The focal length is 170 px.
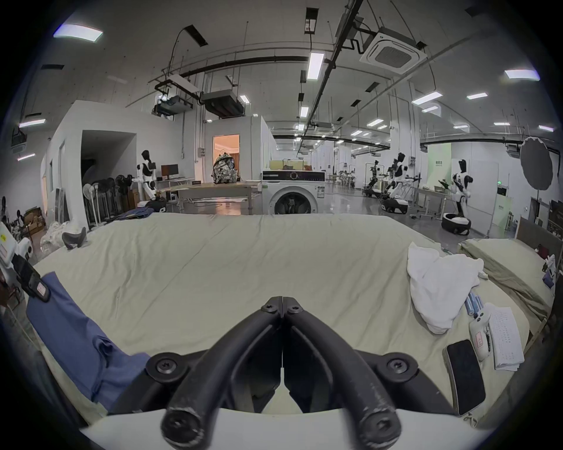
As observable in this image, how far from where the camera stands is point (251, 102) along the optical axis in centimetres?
692.8

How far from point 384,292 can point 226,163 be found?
1.54 m

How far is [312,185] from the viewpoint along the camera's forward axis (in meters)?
1.48

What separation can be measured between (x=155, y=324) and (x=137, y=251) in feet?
1.32

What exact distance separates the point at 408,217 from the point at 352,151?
4692mm

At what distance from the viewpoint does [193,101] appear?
4.52 m

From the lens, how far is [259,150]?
5.96 meters

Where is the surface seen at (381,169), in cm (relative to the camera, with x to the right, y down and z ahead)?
(410.0, -228.8, 581.3)

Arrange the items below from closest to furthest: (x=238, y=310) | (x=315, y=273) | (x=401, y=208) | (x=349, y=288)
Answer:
(x=238, y=310)
(x=349, y=288)
(x=315, y=273)
(x=401, y=208)

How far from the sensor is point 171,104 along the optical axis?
3.68 m

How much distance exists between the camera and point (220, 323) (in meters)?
0.27

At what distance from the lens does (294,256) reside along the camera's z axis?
525 mm

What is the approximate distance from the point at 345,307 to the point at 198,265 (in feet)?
1.36

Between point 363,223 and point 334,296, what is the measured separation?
0.63m

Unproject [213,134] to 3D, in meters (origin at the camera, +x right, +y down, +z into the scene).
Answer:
(-2.731, -3.678, 5.728)

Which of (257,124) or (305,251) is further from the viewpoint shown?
(257,124)

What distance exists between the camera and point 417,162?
4.73m

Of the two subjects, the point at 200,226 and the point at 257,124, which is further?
the point at 257,124

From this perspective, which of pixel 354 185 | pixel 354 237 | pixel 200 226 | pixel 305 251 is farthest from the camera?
pixel 354 185

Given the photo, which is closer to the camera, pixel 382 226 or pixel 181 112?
pixel 382 226

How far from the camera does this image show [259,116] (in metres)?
5.53

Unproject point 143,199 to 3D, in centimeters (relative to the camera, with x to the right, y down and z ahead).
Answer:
(-416.1, -76.3, 387.8)

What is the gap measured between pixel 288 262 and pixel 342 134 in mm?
8518
